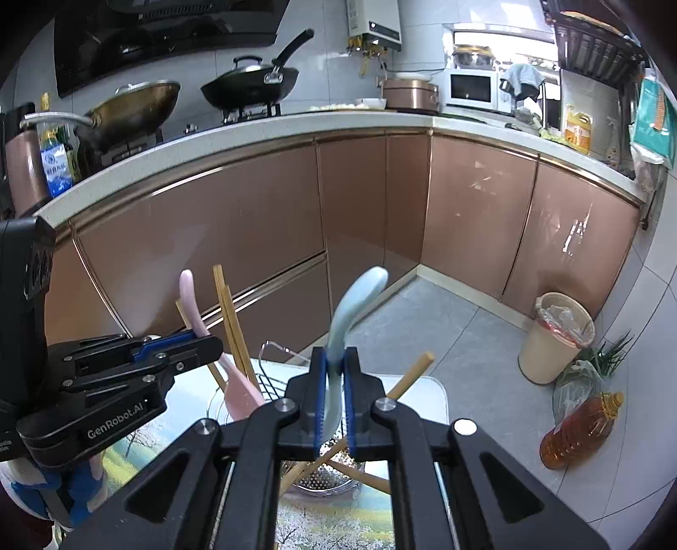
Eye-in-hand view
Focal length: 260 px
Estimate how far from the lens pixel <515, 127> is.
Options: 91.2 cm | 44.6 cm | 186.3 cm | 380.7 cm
91.2 cm
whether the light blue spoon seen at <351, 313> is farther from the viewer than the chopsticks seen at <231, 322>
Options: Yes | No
No
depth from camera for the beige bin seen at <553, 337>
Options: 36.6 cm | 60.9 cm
60.9 cm
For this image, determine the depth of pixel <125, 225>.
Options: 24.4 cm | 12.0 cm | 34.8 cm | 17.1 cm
34.8 cm
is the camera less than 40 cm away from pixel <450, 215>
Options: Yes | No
No
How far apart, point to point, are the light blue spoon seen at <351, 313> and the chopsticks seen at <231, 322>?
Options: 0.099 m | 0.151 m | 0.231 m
0.151 m
